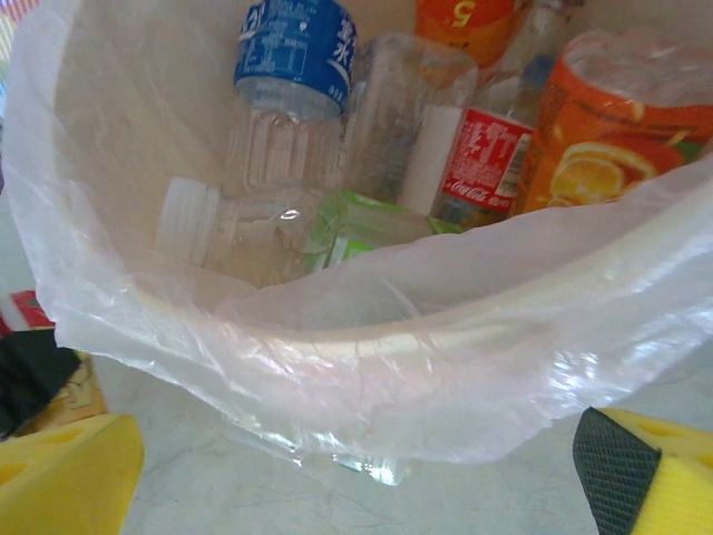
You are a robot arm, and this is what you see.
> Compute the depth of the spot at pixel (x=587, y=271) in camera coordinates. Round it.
8 centimetres
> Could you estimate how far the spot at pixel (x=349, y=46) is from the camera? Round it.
23 centimetres
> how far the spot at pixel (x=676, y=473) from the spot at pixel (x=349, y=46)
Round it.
23 centimetres
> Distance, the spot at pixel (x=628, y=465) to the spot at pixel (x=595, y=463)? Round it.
1 centimetre
